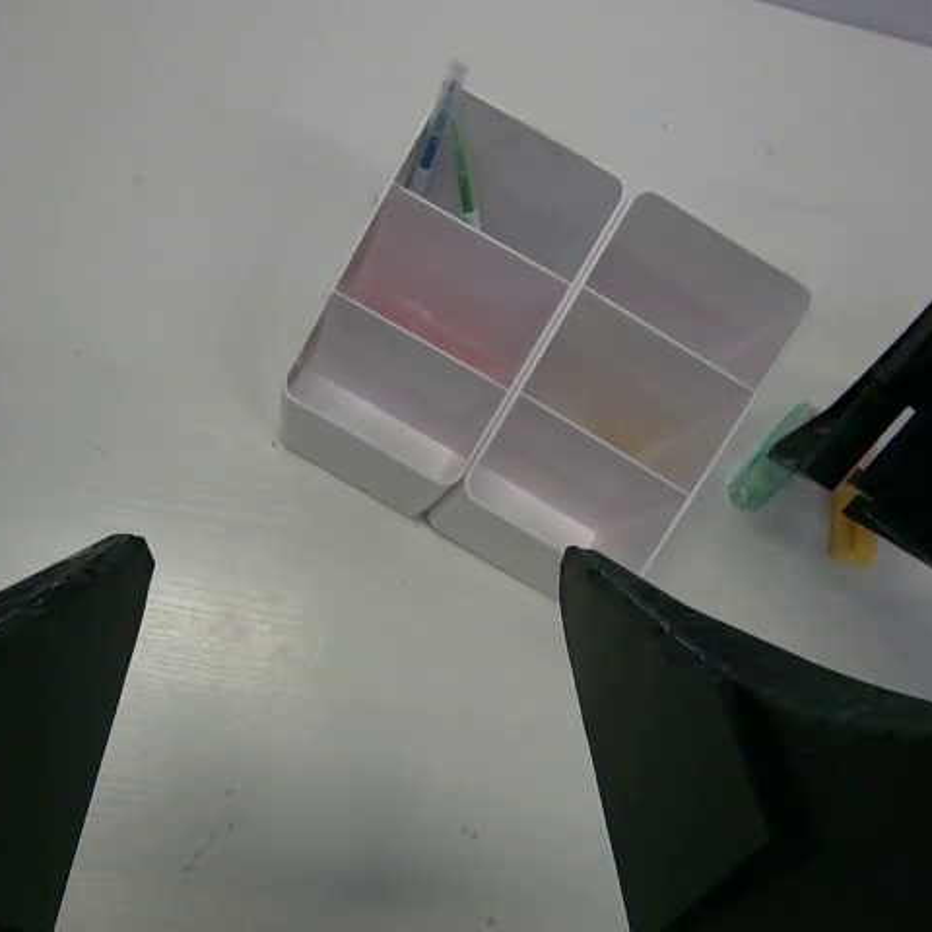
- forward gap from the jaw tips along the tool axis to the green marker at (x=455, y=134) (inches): 10.2
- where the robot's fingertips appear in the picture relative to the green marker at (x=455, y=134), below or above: below
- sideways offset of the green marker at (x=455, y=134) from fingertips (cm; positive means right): 3.8
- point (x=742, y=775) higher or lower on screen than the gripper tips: lower
